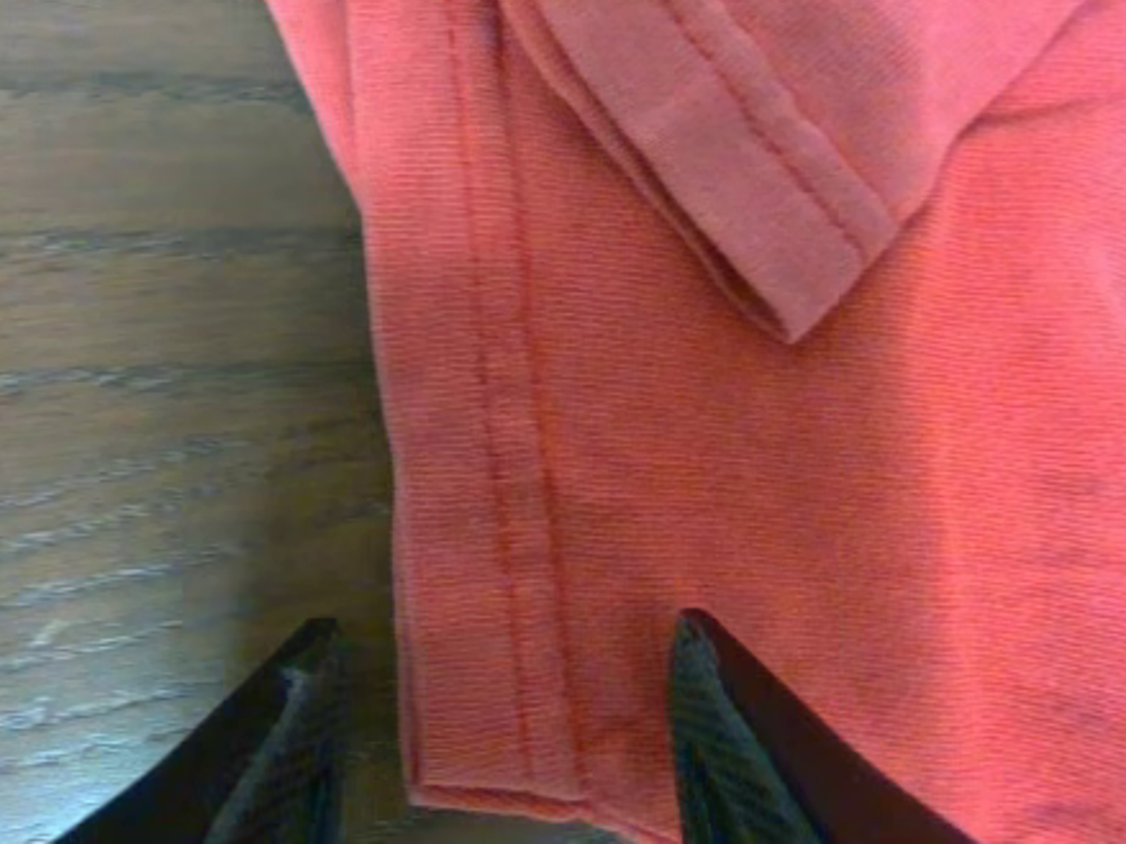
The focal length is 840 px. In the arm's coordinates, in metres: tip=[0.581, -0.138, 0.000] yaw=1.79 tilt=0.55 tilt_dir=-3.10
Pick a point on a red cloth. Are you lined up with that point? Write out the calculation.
Red cloth: pixel (968, 475)
Going straight down, the gripper lands at: (501, 683)
Offset right in the image ≈ 0.058 m
Offset up in the image ≈ 0.024 m
Image right, in the arm's axes = (cos(yaw), sin(yaw)) = (cos(1.79), sin(1.79)) = (-0.217, 0.976)
Image up, in the arm's axes = (-sin(yaw), cos(yaw)) = (-0.976, -0.217)
Move = offset right × image right + offset up × image up = 0.058 × (-0.217, 0.976) + 0.024 × (-0.976, -0.217) = (-0.036, 0.051) m
New position = tip + move = (0.581, -0.138) + (-0.036, 0.051) = (0.545, -0.087) m
Distance to move = √((-0.036)² + 0.051²) = 0.062 m
Lined up (within 0.02 m)? 0.062 ≥ 0.02, so no
